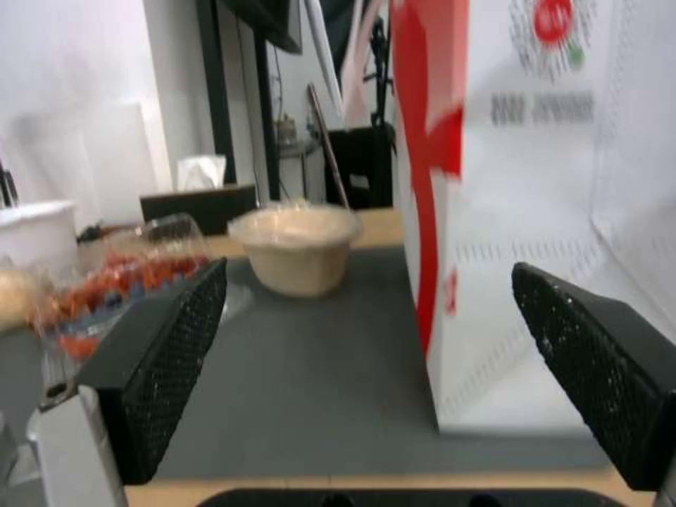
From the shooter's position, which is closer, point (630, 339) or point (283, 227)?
point (630, 339)

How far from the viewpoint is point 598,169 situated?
0.179m

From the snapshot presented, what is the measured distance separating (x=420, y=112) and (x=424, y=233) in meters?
0.064

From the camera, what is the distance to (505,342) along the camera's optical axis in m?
0.210

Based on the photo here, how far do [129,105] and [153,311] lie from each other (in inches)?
33.15

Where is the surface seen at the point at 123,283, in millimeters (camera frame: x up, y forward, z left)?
(-30, 455, 289)

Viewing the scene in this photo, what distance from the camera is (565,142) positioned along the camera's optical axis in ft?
0.589

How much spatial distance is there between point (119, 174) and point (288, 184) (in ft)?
3.746

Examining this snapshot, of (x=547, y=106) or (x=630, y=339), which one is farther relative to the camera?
(x=547, y=106)

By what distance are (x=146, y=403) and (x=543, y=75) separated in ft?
0.657

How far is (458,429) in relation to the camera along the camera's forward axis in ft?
0.758

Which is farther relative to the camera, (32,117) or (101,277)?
(32,117)

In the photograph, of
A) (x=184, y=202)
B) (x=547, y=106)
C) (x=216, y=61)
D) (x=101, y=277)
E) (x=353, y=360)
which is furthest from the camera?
(x=216, y=61)

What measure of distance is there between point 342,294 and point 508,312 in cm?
25.8

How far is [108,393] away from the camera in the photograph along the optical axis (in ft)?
0.231

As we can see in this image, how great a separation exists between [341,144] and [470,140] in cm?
263.4

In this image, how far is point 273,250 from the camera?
1.351 ft

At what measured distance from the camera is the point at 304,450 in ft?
0.789

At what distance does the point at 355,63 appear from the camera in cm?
29.1

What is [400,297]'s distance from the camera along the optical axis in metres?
0.421

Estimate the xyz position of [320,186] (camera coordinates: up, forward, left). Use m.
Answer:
(0.372, 2.529, 0.139)

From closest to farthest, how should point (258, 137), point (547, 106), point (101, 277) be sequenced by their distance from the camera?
point (547, 106), point (101, 277), point (258, 137)

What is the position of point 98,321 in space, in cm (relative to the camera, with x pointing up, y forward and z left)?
(-6.0, 40.2, 28.6)
